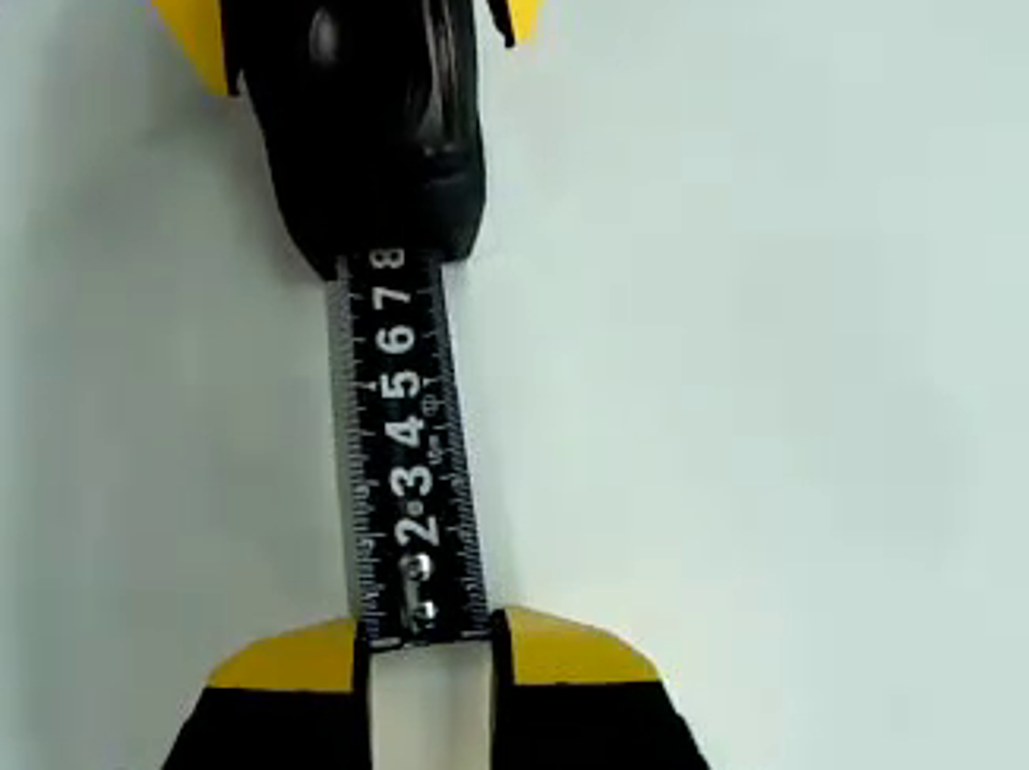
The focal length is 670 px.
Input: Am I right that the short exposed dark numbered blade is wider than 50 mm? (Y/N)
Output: N.
